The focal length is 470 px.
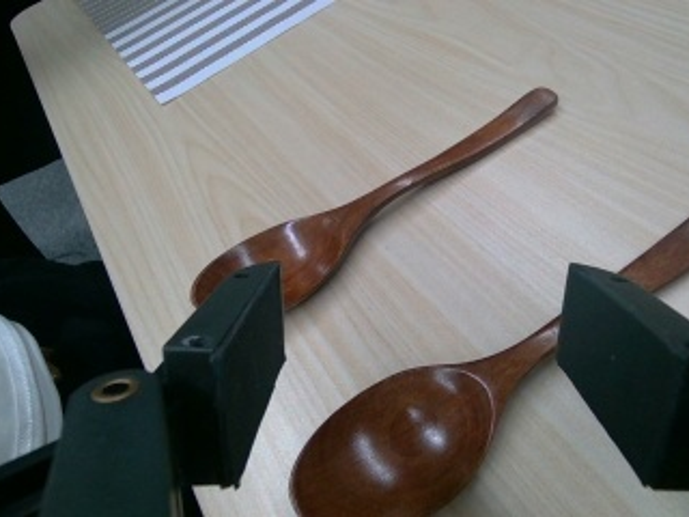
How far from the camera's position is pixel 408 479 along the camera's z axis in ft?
0.451

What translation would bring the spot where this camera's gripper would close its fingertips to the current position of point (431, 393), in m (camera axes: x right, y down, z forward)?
(0.012, 0.037, 0.038)

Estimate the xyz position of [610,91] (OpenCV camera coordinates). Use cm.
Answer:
(12.6, -7.9, 21.2)

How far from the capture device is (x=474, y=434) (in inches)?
5.46

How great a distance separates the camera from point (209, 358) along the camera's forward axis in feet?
0.223

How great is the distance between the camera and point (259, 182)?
0.806ft

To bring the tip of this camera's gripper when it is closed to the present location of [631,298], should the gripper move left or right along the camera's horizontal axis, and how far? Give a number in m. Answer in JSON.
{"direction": "right", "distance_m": 0.034}

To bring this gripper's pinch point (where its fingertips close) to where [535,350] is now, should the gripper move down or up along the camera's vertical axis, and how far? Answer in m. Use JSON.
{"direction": "down", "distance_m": 0.023}

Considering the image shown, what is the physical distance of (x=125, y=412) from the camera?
0.063m

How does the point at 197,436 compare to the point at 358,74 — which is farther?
the point at 358,74

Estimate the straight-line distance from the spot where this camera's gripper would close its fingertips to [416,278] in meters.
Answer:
0.075

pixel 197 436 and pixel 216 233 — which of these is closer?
pixel 197 436

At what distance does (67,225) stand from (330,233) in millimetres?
1399

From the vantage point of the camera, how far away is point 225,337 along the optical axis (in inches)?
2.83

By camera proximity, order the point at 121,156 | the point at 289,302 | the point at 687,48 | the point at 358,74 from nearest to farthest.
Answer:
the point at 289,302 < the point at 687,48 < the point at 358,74 < the point at 121,156

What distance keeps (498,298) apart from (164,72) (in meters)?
0.294

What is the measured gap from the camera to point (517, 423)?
0.473ft

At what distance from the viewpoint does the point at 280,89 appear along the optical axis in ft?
0.950

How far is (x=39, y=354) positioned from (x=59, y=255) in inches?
47.26

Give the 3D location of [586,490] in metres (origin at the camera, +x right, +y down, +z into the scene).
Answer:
(0.069, 0.066, 0.129)

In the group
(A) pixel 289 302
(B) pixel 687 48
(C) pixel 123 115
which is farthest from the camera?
(C) pixel 123 115

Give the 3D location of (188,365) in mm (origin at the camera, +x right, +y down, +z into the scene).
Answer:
(-22, 15, 68)

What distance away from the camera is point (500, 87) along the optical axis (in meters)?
0.235

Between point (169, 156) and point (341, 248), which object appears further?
point (169, 156)

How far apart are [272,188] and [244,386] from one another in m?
0.173

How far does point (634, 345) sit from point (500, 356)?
0.076 m

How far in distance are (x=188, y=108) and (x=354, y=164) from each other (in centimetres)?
13.7
